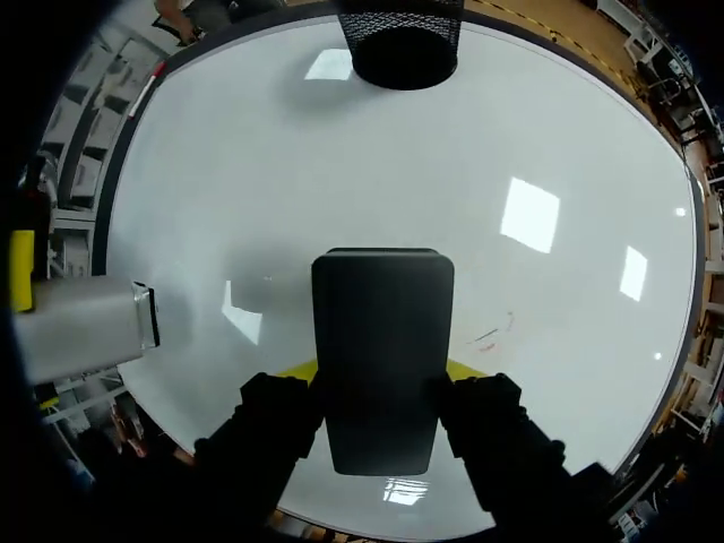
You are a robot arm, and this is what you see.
Checking: how far is the spot at pixel 397,277 from the eraser located at 384,352? Answer: 2.7 cm.
What distance separates the eraser located at 384,352 from the camera? Answer: 8.2 cm.
Length of the straight line joining the spot at pixel 345,111 and the spot at pixel 485,281? Answer: 14.7 cm.
How far back from the lens is the spot at pixel 500,302? Answer: 13.1 cm.
distance from camera to the spot at pixel 351,134? Answer: 13.9 cm.
Please verify whether the lens is less than 20 cm from the spot at pixel 345,111. Answer: Yep.
Calculate the distance from the spot at pixel 500,302 to the spot at pixel 351,134. Answer: 14.4 cm.
Is the spot at pixel 485,281 in excess of 6.1 cm from the lens? Answer: Yep.
